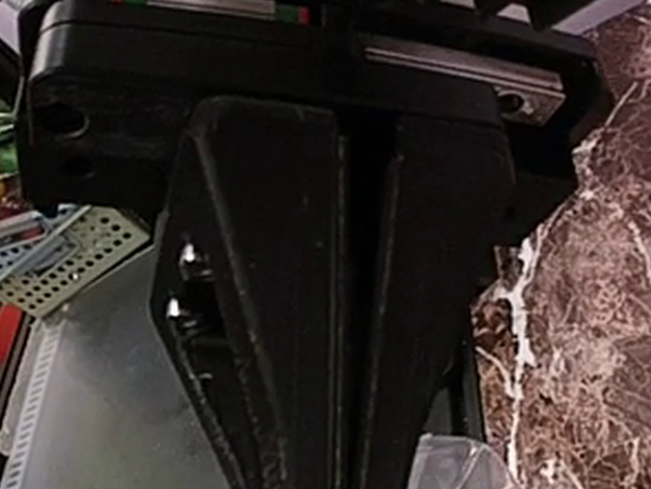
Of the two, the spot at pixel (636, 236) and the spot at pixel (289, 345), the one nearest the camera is the spot at pixel (289, 345).
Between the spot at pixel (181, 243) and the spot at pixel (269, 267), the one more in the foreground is the spot at pixel (269, 267).
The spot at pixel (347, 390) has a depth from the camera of 9.9 cm.
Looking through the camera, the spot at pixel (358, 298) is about 10.3 cm away.
